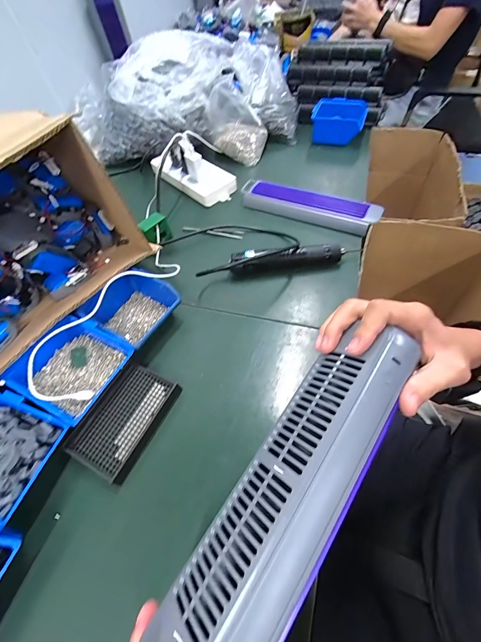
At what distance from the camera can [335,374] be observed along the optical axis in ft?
0.853

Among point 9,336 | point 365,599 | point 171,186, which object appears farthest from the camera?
point 171,186

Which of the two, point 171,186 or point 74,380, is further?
point 171,186

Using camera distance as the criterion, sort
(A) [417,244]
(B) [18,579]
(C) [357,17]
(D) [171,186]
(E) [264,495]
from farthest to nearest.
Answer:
(C) [357,17]
(A) [417,244]
(D) [171,186]
(B) [18,579]
(E) [264,495]

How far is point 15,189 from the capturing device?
0.515 metres

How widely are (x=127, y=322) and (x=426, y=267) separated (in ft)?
3.287

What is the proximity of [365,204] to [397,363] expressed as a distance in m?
0.458

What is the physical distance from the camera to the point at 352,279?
1.729ft

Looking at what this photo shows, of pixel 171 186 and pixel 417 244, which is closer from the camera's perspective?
pixel 171 186

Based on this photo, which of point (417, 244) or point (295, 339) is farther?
point (417, 244)

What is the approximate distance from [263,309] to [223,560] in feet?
1.136

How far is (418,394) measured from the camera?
24.2cm

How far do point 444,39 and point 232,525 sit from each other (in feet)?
5.619

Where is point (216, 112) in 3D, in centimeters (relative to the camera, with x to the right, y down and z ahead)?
(-6.1, -54.9, 76.4)

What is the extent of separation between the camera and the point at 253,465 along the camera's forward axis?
0.840 feet

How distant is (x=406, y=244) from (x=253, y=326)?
75.1cm

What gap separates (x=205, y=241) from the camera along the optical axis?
2.044 feet

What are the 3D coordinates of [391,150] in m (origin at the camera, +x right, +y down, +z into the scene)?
(0.683, -0.769, 1.280)

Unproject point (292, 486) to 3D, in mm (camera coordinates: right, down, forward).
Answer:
(38, 119, 221)

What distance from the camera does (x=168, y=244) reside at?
0.611 metres

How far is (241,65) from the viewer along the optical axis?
0.795m

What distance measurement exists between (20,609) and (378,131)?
167.7cm

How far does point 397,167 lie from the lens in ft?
4.402
